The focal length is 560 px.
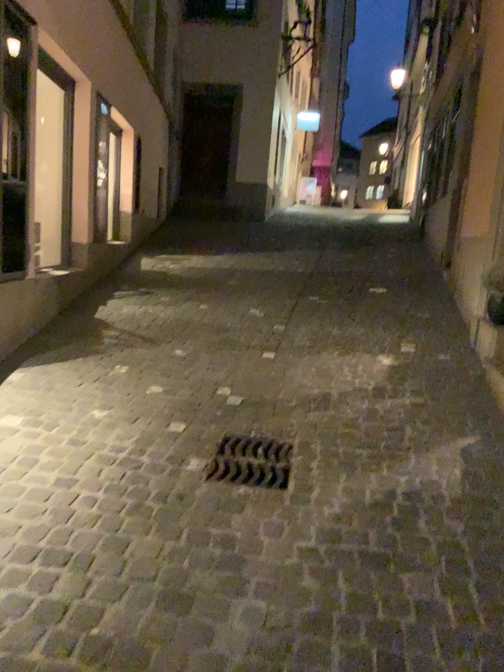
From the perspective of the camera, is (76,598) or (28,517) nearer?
(76,598)

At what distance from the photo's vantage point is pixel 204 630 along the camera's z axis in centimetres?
162

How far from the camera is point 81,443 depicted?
2633 millimetres

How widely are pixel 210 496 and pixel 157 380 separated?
1.29m

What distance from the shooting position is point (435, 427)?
9.74ft

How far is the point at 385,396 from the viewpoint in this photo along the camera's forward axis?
133 inches

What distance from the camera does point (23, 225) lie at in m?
3.56

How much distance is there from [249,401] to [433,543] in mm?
1471

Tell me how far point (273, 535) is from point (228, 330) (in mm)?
2576

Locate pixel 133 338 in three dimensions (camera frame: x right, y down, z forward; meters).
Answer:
(-0.87, 0.07, 4.17)

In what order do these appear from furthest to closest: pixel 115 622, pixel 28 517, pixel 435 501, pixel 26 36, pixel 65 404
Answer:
pixel 26 36, pixel 65 404, pixel 435 501, pixel 28 517, pixel 115 622

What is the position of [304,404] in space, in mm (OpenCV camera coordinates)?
(316, 446, 3299)

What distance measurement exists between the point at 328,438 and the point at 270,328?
185 cm

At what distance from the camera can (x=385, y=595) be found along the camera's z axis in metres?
1.79

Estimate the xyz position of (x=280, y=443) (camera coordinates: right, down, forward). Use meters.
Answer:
(0.15, 0.58, 2.84)

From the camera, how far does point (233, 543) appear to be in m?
2.02

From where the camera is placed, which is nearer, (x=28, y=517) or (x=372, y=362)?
(x=28, y=517)

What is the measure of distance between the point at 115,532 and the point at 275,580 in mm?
604

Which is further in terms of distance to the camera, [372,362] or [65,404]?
[372,362]

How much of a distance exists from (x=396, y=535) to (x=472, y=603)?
0.37 meters

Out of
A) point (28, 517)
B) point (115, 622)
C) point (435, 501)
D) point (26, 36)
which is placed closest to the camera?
point (115, 622)

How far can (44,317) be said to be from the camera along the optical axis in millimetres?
4188

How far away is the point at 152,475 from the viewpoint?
243cm
